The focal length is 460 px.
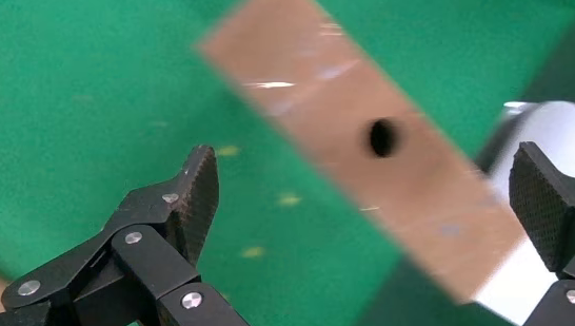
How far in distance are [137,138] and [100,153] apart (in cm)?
3.4

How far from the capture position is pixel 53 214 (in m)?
0.436

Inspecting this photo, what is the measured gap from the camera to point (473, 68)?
0.488 m

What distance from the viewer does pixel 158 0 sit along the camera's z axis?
42.5cm

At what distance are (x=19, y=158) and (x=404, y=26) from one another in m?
0.385

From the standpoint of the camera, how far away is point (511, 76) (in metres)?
0.502

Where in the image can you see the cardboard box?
(329, 103)

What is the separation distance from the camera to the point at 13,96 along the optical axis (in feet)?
1.366

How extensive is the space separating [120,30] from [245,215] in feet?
0.694

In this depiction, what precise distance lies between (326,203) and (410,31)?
20.3 centimetres

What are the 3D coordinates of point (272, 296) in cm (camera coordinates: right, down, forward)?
(-1.4, 14.0, 49.6)

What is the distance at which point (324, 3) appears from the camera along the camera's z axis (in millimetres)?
451

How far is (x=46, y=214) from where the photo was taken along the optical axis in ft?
1.428

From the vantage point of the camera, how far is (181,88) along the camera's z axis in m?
0.442

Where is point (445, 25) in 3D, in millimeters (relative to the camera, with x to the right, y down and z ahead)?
(172, -148, 474)
